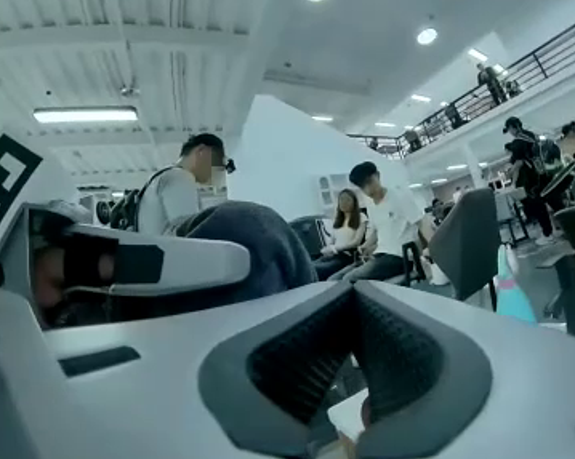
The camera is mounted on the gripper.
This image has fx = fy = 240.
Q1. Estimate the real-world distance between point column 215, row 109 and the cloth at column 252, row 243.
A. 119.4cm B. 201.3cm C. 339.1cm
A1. C

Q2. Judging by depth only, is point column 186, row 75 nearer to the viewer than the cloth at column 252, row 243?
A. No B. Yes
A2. A

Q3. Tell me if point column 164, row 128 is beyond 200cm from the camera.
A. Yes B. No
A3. A

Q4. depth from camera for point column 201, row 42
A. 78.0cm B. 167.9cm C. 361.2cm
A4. B

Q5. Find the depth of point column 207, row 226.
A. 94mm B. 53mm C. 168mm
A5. C

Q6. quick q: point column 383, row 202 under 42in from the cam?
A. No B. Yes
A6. A

